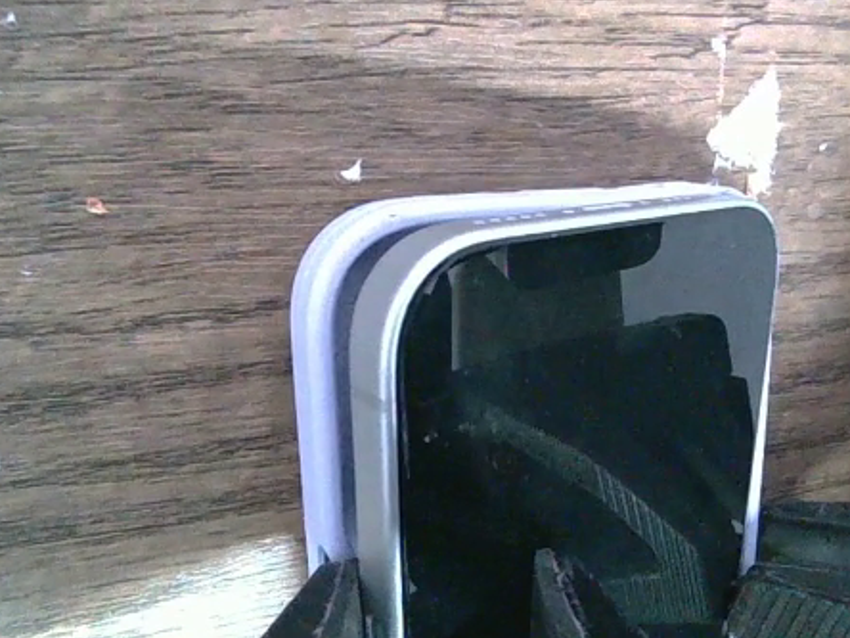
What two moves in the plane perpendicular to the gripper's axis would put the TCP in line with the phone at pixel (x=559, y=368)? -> It's 1.4 cm right and 2.8 cm up in the gripper's frame.
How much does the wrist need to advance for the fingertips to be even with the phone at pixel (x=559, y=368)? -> 1.2 cm.
